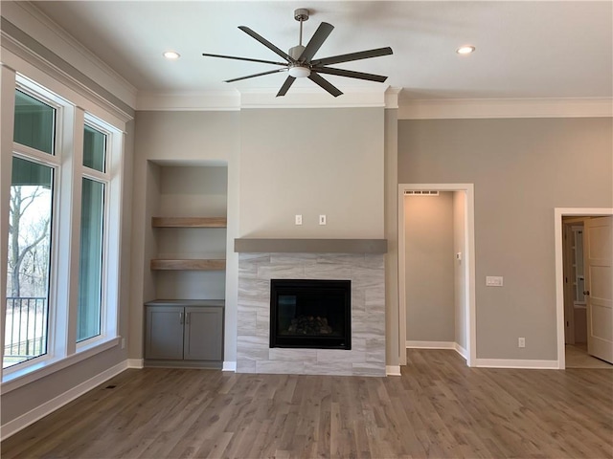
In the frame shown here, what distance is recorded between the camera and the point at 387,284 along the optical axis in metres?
4.52

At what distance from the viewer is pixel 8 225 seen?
2.86 m

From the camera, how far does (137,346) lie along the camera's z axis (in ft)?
15.4

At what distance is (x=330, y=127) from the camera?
4.56 meters

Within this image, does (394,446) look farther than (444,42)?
No

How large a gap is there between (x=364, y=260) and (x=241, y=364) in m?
1.92

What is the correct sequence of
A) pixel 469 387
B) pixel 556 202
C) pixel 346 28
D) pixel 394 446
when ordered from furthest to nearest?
pixel 556 202, pixel 469 387, pixel 346 28, pixel 394 446

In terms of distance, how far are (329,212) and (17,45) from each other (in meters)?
3.23

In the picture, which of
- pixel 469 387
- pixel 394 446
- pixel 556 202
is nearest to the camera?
pixel 394 446

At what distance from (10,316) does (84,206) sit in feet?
4.49

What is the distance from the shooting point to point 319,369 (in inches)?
173

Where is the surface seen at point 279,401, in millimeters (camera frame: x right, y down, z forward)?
(-264, 1660, 3609)

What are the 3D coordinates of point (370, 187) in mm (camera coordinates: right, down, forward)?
(766, -501, 4496)

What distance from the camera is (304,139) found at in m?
4.57

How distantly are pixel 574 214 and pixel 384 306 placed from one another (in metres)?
2.76

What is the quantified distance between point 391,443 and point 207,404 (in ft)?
5.63

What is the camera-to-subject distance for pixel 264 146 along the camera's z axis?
459 cm

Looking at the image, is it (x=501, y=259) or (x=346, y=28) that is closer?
(x=346, y=28)

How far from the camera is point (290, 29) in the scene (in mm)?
3301

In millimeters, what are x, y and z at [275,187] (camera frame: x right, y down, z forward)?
(-380, -508, 4559)

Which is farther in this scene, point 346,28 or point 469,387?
point 469,387

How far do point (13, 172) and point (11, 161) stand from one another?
8.5 inches

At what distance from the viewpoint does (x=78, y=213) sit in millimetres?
3689
